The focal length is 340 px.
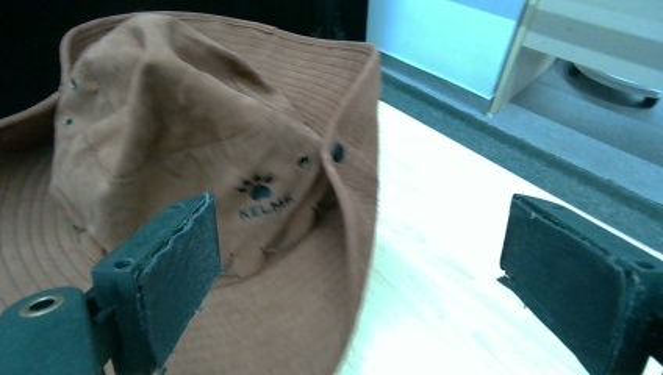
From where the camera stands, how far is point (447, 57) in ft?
5.24

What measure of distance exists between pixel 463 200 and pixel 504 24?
122.0 centimetres

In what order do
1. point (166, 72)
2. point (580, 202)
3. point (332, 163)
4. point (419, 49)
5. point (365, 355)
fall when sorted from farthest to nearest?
point (419, 49)
point (580, 202)
point (365, 355)
point (332, 163)
point (166, 72)

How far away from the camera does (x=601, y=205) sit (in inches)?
50.27

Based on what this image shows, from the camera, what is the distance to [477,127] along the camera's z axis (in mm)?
1605

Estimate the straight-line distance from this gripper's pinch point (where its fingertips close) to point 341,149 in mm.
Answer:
112

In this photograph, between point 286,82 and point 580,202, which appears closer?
point 286,82

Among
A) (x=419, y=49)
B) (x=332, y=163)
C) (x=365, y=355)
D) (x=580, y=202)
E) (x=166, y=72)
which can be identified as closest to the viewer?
(x=166, y=72)

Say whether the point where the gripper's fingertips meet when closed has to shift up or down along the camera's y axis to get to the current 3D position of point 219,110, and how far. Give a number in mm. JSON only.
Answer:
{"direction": "up", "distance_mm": 50}

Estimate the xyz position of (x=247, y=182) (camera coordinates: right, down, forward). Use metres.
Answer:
(-0.047, -0.004, 0.195)

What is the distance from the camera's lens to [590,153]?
56.76 inches

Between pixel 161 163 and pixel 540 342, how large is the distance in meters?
0.38

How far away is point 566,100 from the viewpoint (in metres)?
1.69

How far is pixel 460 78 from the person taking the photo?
1622 mm

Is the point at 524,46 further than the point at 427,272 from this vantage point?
Yes

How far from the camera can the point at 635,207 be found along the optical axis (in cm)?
126.2

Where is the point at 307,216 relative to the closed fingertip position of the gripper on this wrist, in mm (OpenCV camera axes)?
(-24, 10, 110)

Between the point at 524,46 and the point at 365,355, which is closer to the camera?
the point at 365,355

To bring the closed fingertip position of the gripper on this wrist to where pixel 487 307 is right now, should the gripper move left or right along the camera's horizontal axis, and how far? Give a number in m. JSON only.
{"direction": "right", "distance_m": 0.162}

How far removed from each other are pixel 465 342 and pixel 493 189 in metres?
0.23

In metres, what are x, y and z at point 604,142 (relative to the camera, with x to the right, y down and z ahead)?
(1.206, -0.200, 1.480)

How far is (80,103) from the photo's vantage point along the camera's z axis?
22.5cm

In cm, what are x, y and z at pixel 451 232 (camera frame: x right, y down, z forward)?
(15.5, 5.6, 43.5)

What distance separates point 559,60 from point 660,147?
0.74 metres

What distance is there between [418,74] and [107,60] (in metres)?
1.73

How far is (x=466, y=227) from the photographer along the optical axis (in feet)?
1.44
